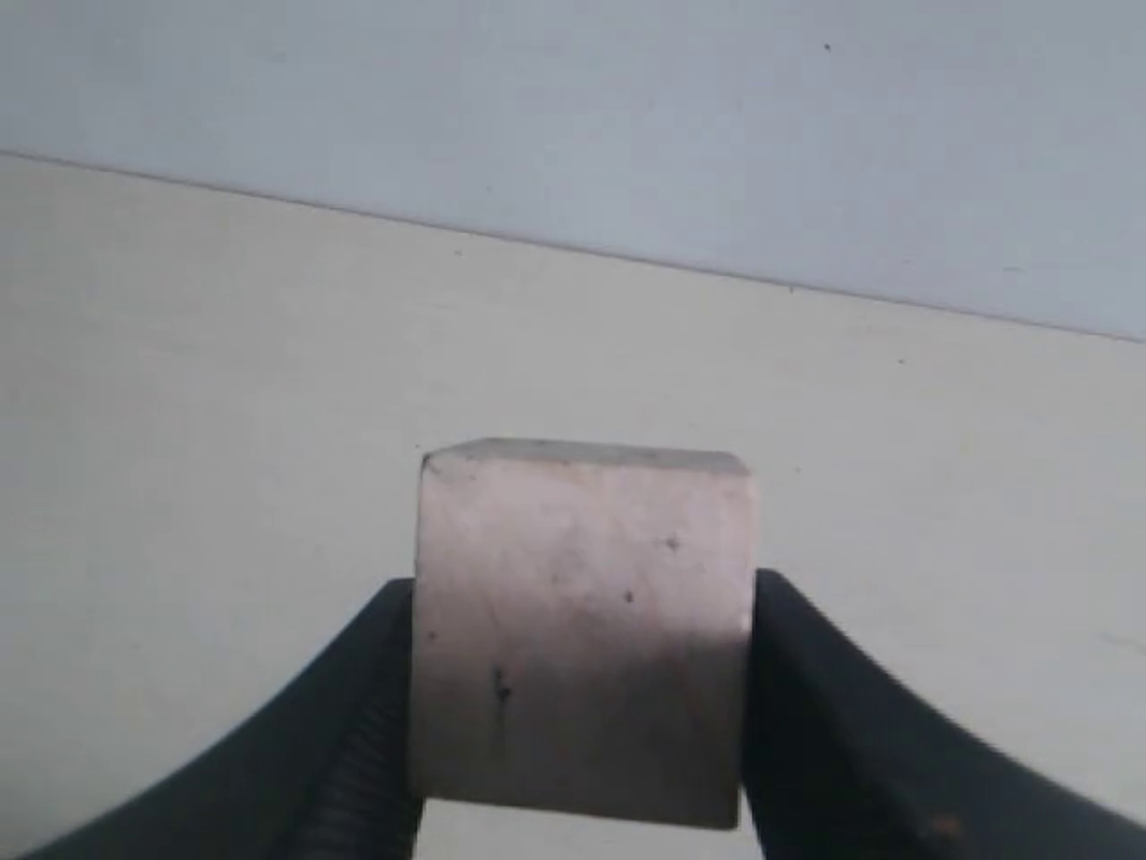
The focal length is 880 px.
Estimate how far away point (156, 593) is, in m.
0.462
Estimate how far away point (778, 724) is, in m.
0.098
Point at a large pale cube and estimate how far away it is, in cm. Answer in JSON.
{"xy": [582, 586], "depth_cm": 9.8}
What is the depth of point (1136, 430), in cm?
40.8
